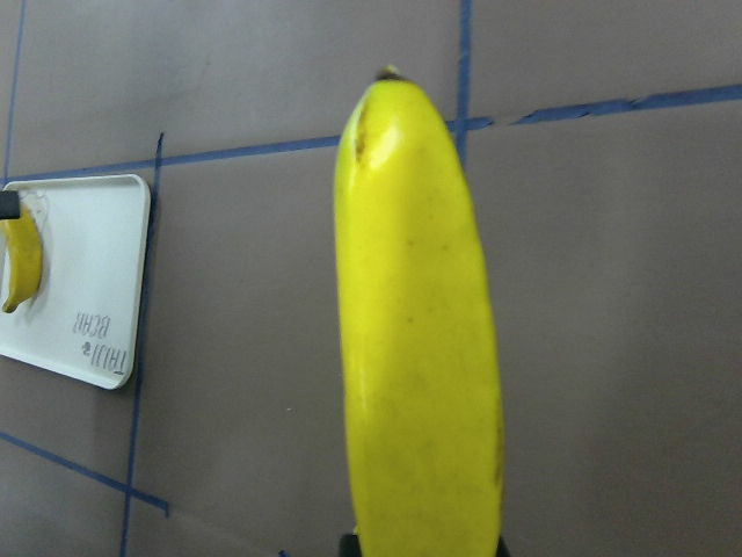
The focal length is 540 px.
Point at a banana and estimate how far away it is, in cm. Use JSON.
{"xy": [421, 374], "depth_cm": 12.0}
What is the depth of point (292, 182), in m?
0.54
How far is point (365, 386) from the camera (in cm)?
12.4
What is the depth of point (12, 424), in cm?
80.3
